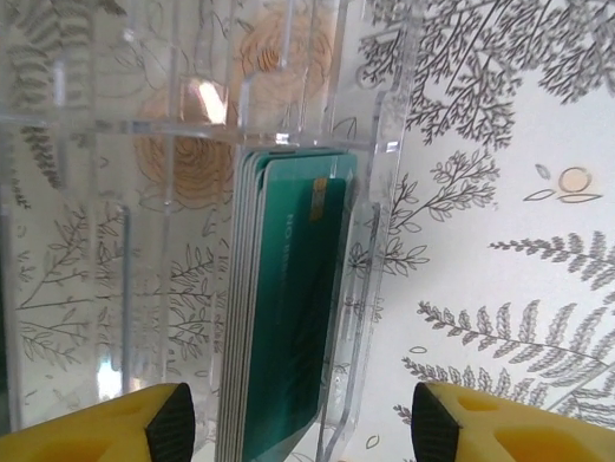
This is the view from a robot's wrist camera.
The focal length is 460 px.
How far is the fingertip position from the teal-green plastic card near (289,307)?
roughly 0.028m
